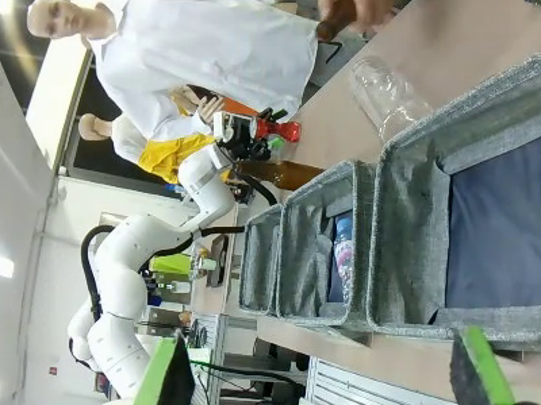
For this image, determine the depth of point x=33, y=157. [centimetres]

That's 470.8 centimetres.

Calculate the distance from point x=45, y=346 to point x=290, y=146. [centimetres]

It's about 460.1 centimetres.

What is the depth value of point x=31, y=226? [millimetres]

The camera is 4903 millimetres from point x=31, y=226.

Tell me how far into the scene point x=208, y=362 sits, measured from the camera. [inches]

It's 94.0 inches away.

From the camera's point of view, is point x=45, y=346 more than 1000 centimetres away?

no

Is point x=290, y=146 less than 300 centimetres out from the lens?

yes

